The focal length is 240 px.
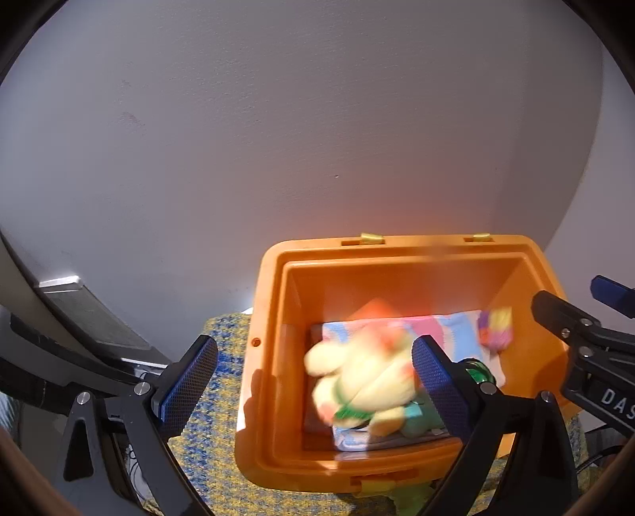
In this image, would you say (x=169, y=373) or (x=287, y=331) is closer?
(x=169, y=373)

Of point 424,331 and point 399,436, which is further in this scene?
point 424,331

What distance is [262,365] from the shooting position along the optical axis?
5.93 inches

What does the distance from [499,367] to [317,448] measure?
251 millimetres

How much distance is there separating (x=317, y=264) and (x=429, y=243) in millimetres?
108

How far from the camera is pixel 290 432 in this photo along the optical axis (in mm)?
171

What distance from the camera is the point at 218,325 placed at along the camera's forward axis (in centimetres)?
32.2

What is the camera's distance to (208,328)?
0.323 metres

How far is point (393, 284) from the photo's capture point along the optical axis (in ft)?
0.786

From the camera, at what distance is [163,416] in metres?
0.054

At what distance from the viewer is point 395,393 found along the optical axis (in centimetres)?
17.4

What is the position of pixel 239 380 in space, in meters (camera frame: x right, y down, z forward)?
(-0.093, 0.139, 0.262)

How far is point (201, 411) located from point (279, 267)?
20.5 centimetres

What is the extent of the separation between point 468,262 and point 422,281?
0.176 ft

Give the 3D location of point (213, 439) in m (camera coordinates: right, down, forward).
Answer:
(-0.119, 0.199, 0.209)

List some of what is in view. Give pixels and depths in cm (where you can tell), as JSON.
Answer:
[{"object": "pink-and-blue picture book", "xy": [437, 329], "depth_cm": 28.1}, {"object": "rug", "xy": [222, 437], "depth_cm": 21.2}, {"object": "pale yellow plush toy", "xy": [358, 378]}, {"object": "grey wall", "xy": [318, 139]}, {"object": "open orange plastic bin", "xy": [262, 318], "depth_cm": 17.2}, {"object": "small yellow-and-pink toy", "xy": [497, 327], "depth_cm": 23.6}]

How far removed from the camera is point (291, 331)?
21.5 centimetres

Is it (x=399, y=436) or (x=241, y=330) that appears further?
(x=241, y=330)
